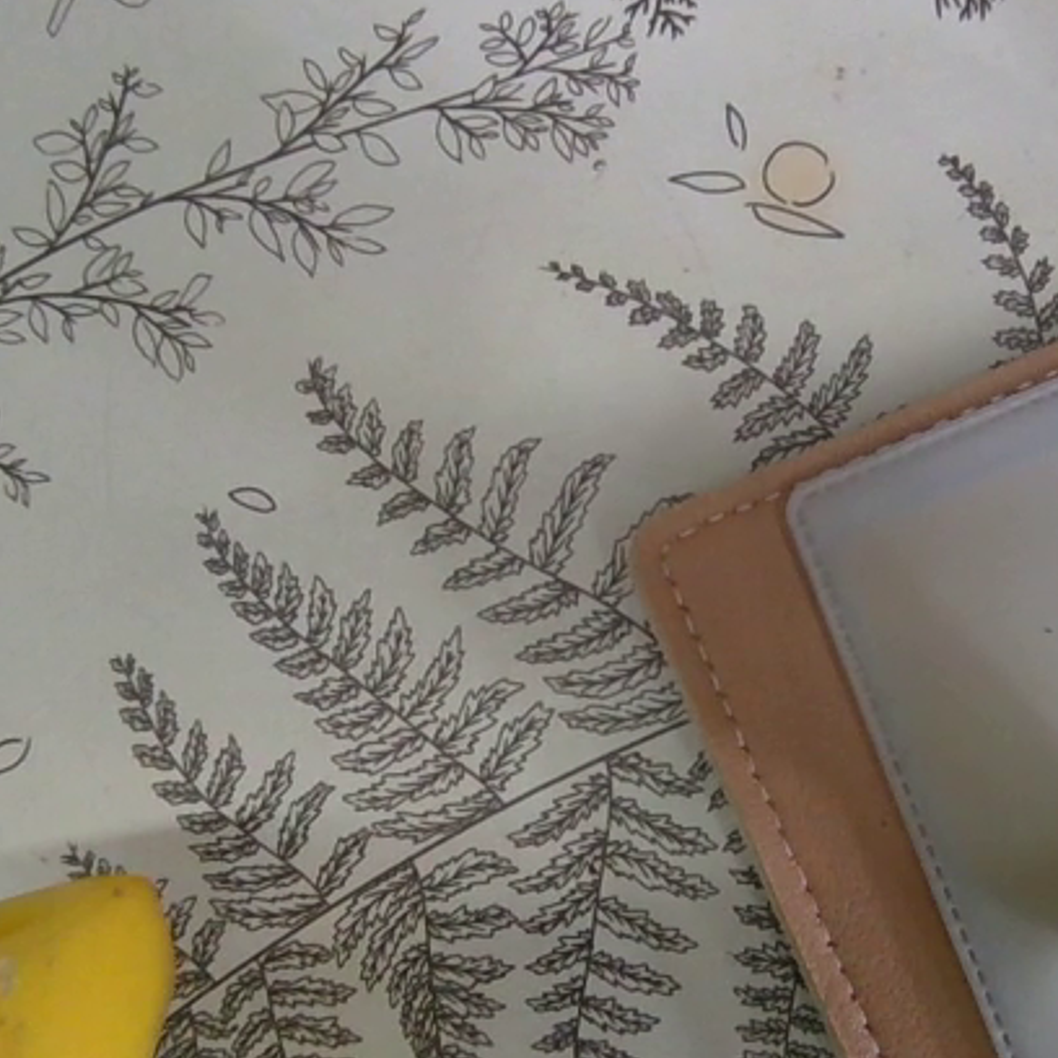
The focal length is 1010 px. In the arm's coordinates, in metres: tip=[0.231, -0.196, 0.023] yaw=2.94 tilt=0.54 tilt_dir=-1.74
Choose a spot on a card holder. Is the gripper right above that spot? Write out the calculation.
Card holder: at (766, 701)
Spot straight below the gripper: (670, 887)
Offset right in the image ≈ 0.010 m
Offset up in the image ≈ 0.018 m
Image right, in the arm's axes = (cos(yaw), sin(yaw)) = (cos(2.94), sin(2.94)) = (-0.980, 0.200)
Image up, in the arm's axes = (-sin(yaw), cos(yaw)) = (-0.200, -0.980)
Move = offset right * image right + offset up * image up = 0.010 * (-0.980, 0.200) + 0.018 * (-0.200, -0.980) = (-0.013, -0.016) m
New position = tip + move = (0.231, -0.196) + (-0.013, -0.016) = (0.218, -0.212) m
Distance to move = sqrt((-0.013)^2 + (-0.016)^2) = 0.021 m
Lined up (within 0.02 m)? 0.021 >= 0.02, so no
